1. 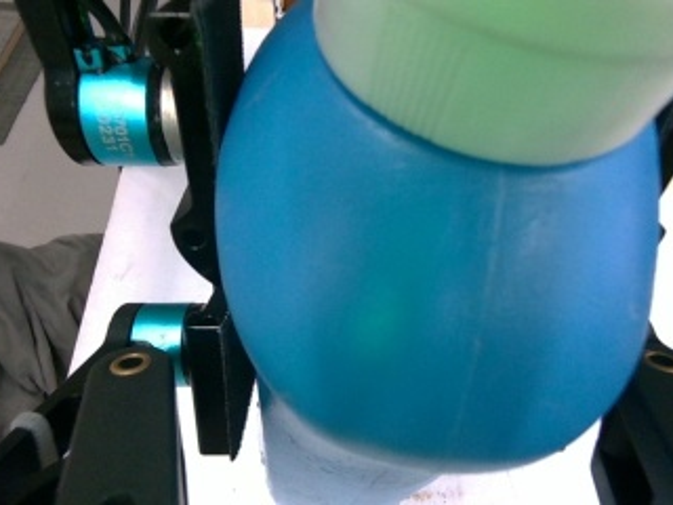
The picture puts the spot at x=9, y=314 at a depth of 35.1 centimetres.
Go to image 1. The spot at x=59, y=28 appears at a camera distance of 6.2 centimetres.
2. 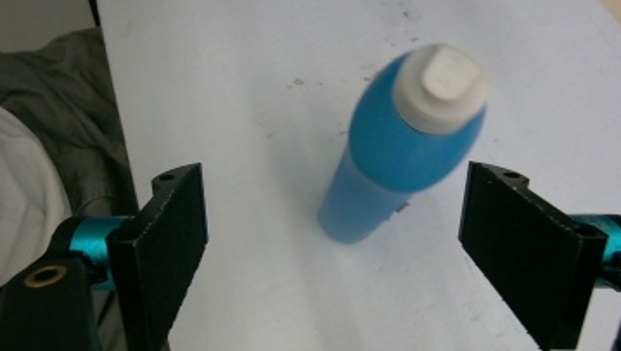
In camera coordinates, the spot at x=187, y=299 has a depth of 28.4 centimetres.
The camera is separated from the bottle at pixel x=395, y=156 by 15.0 centimetres.
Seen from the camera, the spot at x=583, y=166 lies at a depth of 34.3 centimetres.
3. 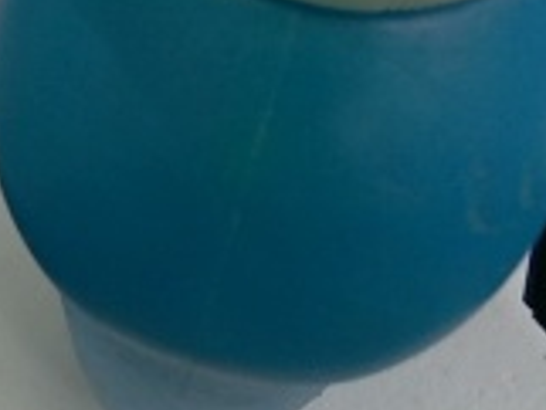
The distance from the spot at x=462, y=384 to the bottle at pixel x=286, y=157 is 18.5 centimetres.
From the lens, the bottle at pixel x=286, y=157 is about 4.9 centimetres away.
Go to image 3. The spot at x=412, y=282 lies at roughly 5.5 centimetres from the camera.
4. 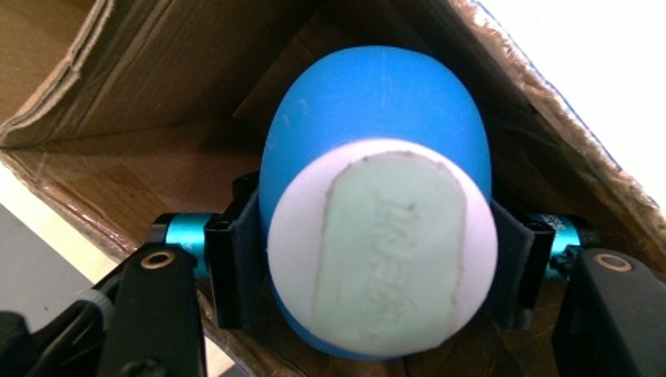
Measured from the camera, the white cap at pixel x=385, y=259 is 5.8 centimetres away.
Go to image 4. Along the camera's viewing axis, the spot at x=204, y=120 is 19.2 centimetres out.
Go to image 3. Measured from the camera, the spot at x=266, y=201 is 5.0 centimetres away.
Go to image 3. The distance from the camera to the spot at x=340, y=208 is 5.1 centimetres.
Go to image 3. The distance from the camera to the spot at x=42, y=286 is 20.8 centimetres.
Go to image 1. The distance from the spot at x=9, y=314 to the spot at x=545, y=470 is 41.3 centimetres.
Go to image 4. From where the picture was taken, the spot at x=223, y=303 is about 7.6 centimetres away.
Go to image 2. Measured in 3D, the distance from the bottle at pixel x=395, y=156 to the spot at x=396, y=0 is 29.7 centimetres.
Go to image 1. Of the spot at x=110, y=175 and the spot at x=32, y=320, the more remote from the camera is the spot at x=110, y=175.
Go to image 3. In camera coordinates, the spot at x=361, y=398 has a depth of 21.3 centimetres.
